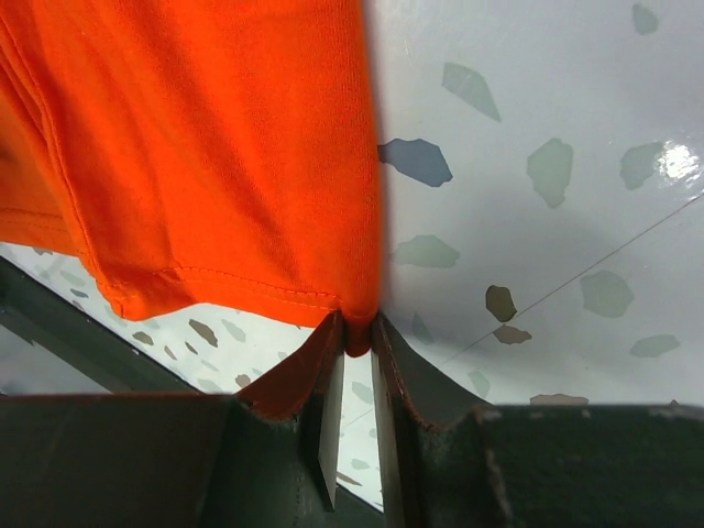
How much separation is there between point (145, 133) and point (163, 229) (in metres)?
0.035

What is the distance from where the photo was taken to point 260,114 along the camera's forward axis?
11.0 cm

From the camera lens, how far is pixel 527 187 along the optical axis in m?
0.096

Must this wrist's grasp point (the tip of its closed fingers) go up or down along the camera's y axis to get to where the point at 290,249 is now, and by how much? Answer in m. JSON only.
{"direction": "up", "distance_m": 0.025}

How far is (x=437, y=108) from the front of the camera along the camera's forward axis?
0.305ft

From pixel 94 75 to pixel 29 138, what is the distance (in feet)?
0.115

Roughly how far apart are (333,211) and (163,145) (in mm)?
58

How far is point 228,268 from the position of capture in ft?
0.509

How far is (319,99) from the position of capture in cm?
9.9

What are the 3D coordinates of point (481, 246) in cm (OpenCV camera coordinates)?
(3.1, -0.6, 11.2)

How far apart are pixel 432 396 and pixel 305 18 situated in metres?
0.079

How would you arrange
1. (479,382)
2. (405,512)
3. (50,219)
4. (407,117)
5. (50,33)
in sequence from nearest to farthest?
(405,512) → (407,117) → (50,33) → (479,382) → (50,219)

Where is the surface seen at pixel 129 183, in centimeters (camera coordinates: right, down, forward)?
(-7.6, -2.9, 14.2)

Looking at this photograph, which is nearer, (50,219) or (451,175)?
(451,175)

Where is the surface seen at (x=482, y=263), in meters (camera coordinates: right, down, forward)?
(0.032, -0.002, 0.115)

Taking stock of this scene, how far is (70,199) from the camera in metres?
0.139

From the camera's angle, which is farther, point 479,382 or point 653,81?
point 479,382

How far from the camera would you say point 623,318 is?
10.8 cm

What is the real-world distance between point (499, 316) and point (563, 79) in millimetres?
67

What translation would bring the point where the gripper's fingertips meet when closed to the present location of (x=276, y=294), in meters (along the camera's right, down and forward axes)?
(-0.028, -0.010, 0.004)

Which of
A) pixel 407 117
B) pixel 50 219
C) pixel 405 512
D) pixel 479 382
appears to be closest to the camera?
pixel 405 512

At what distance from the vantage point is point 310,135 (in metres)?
0.107

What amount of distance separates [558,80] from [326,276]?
84 mm

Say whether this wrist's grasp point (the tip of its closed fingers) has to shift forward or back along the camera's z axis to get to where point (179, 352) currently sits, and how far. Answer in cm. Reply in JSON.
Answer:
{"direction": "forward", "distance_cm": 10.1}

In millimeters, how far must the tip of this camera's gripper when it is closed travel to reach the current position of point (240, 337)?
79

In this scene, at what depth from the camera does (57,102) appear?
128 millimetres

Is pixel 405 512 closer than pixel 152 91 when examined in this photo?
Yes
